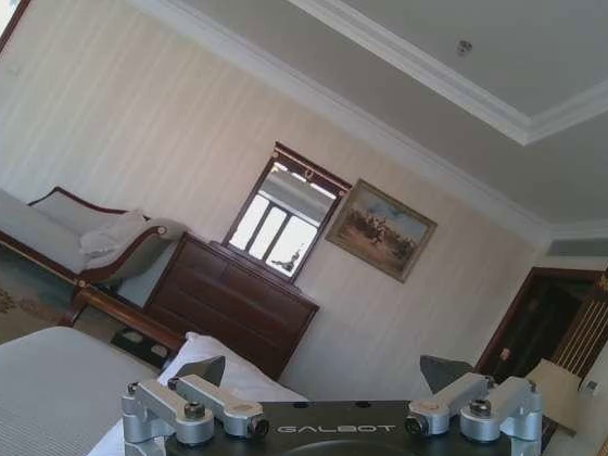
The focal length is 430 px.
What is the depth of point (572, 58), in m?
2.083
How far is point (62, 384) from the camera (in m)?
1.218
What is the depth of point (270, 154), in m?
3.662
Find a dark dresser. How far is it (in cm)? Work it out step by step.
Location: (210, 292)
Endpoints: (165, 270), (297, 342)
Size in the image = √((297 − 165)² + (342 − 270)²) = 150 px
Real size ≈ 112.8 cm
Distance from the camera = focal length × real size / size in the image = 430 × 112.8 / 150 = 323.4 cm
